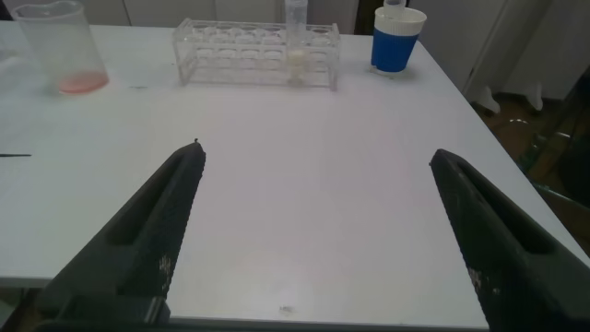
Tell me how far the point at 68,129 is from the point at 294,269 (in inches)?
13.26

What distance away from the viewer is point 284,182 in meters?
0.313

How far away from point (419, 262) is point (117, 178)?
11.94 inches

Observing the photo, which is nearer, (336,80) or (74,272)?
(74,272)

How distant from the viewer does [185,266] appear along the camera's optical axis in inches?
9.47

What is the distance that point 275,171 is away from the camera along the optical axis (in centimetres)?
32.4

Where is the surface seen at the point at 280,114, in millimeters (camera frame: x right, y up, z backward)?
(-16, 73, -404)

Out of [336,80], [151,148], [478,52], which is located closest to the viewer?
[151,148]

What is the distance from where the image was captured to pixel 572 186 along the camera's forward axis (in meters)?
1.246

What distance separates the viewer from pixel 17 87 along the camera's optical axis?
1.452ft

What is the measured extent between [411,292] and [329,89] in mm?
317

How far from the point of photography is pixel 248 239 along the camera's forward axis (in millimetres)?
260

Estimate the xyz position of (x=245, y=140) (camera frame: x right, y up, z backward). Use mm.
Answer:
(-57, 35, -361)

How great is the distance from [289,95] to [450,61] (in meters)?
1.371

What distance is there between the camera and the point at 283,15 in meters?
1.028

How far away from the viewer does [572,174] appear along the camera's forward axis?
1250 mm

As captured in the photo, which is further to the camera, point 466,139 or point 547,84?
point 547,84

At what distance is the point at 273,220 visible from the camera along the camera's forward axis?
275 mm

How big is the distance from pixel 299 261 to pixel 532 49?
200.2 centimetres

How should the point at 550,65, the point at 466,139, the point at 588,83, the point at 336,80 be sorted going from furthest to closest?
the point at 550,65 > the point at 588,83 > the point at 336,80 > the point at 466,139

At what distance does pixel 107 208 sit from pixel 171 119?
15.1cm

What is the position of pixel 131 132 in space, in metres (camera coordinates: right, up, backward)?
(-0.200, 0.046, -0.369)

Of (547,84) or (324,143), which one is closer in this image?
(324,143)
